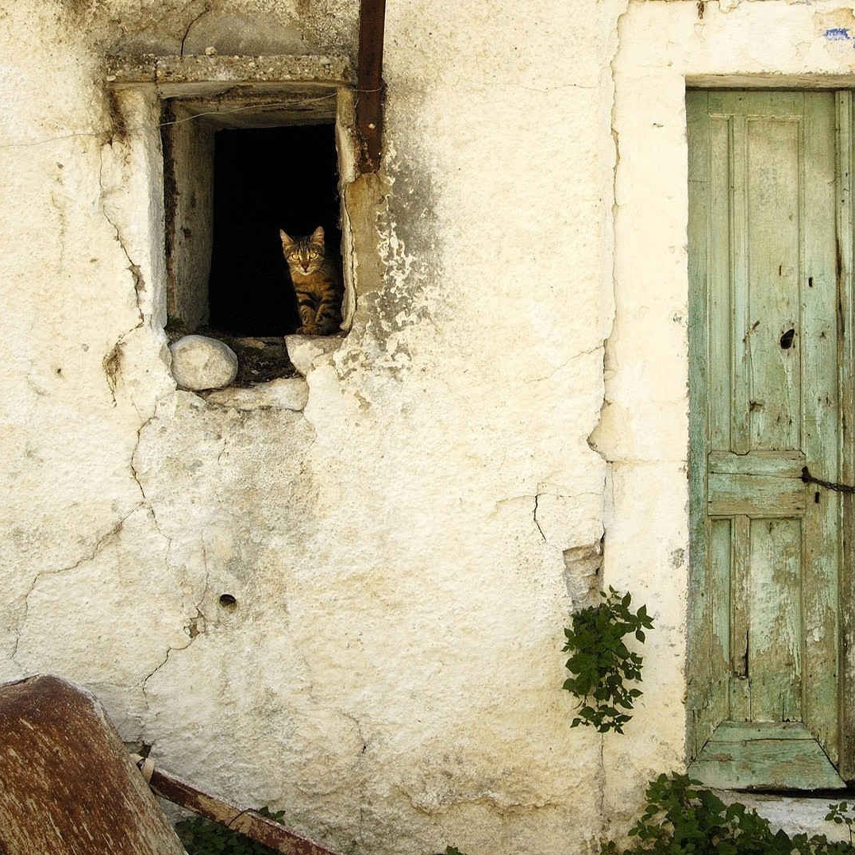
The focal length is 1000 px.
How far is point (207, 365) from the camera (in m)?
3.035
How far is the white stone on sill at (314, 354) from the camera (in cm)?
303.5
